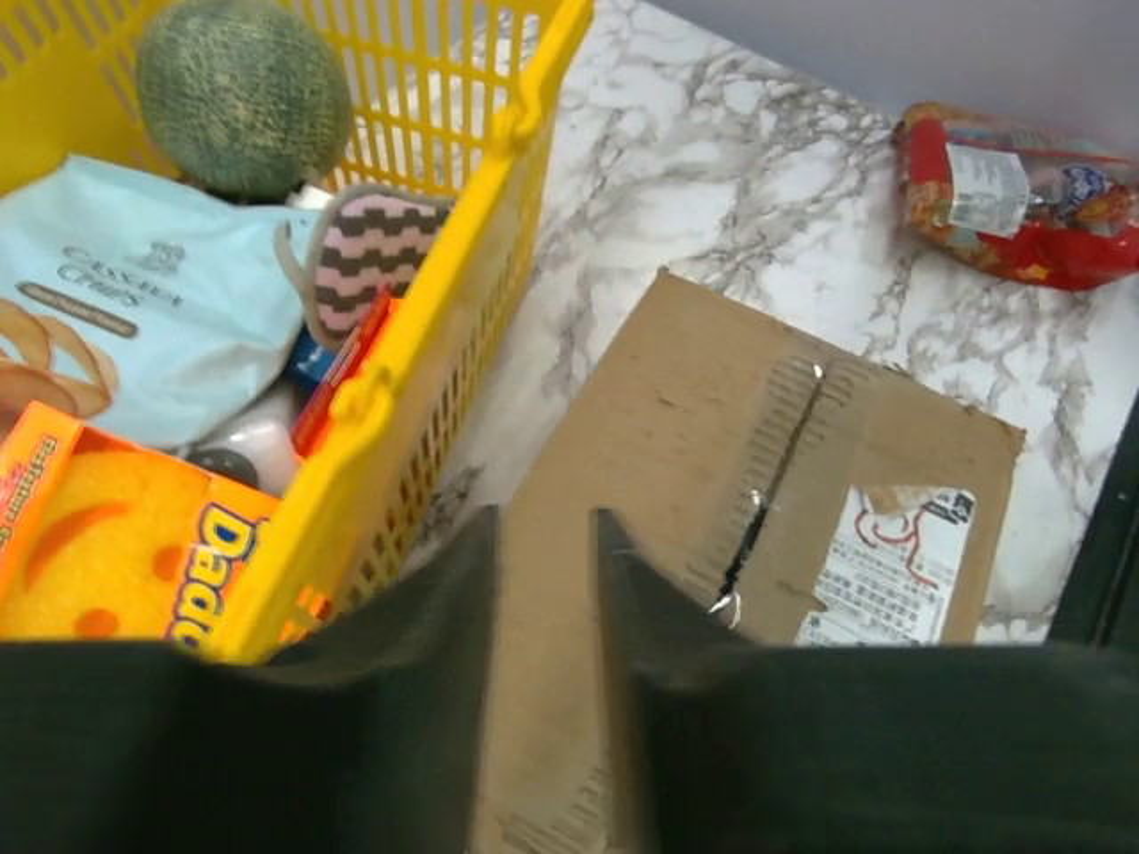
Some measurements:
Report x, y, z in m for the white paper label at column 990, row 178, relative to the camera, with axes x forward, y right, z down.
0.571, 0.345, -0.213

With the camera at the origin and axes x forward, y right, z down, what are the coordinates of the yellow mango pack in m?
0.273, -0.176, 0.042

